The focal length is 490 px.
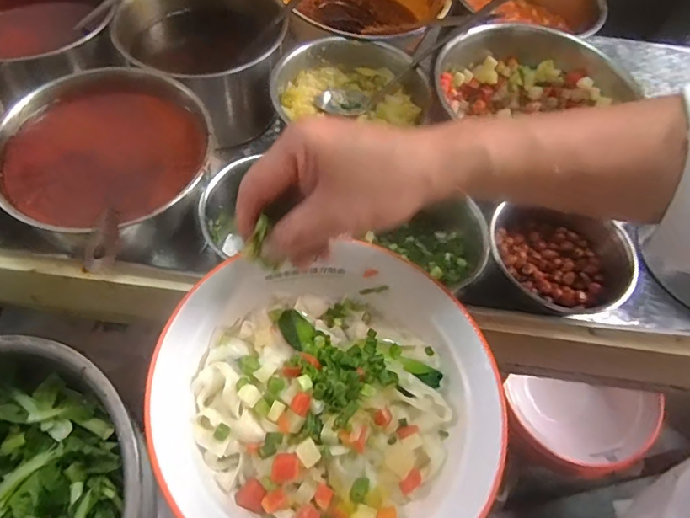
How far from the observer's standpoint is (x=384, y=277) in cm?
35.9

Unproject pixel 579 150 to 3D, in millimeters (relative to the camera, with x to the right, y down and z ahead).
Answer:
(123, -58, 265)

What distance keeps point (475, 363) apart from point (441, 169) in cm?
14.2

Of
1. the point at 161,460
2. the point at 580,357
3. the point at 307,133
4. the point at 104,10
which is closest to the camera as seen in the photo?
the point at 307,133

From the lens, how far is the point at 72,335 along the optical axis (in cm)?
56.5

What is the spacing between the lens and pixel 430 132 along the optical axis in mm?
256

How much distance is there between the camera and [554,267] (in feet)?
1.470

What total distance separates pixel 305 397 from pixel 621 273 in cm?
29.9

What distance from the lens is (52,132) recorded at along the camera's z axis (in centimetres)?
38.8

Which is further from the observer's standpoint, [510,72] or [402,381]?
[510,72]

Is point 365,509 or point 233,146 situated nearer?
point 365,509

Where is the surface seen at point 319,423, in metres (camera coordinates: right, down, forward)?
(-0.016, 0.099, 0.302)

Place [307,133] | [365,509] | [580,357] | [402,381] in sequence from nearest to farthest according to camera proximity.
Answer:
[307,133]
[365,509]
[402,381]
[580,357]

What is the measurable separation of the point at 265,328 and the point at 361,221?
0.125 metres

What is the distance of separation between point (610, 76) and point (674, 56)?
30.3 cm

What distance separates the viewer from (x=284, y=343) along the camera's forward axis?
338 millimetres

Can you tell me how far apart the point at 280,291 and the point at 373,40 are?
29.8 centimetres

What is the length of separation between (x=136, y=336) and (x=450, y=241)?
1.315 feet

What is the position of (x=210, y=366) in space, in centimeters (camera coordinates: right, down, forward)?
(-8.7, 6.9, 31.4)

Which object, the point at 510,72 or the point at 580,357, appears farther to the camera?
the point at 510,72

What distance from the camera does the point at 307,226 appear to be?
10.13 inches

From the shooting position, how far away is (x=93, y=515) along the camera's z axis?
470 millimetres

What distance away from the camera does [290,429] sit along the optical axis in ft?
0.992
